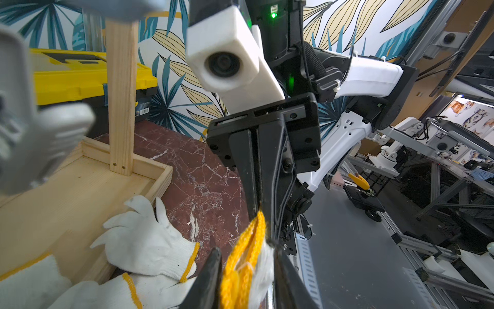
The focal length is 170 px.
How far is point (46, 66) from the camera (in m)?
0.38
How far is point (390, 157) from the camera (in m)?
1.17
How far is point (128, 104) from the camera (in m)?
0.35
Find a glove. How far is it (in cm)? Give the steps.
Location: (146, 248)
Edges: (112, 217), (192, 265)
Apparent span = √((192 - 112)² + (265 - 217)²) = 93 px
Physical span ≈ 17.3 cm
Depth = focal length · physical span / apparent span = 170 · 17.3 / 93 = 31.6 cm
